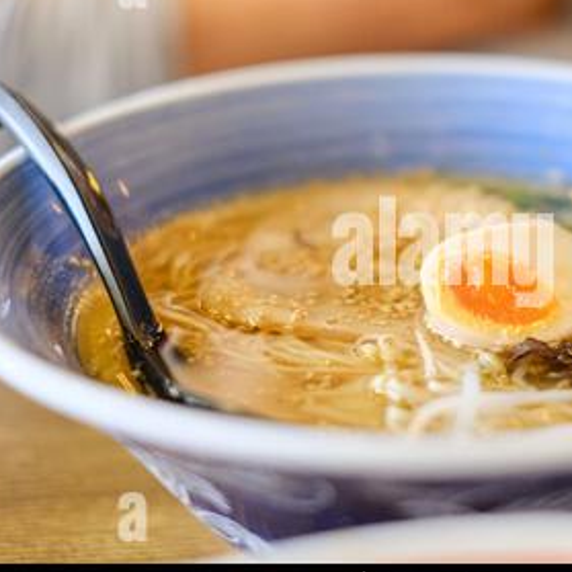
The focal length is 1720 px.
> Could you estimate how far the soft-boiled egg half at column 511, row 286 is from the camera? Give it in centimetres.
Its depth is about 44.3 cm.
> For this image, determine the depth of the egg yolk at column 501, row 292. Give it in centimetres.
The egg yolk at column 501, row 292 sits about 43.9 cm away.
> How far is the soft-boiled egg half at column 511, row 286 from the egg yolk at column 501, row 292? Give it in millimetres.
I get 5 mm.
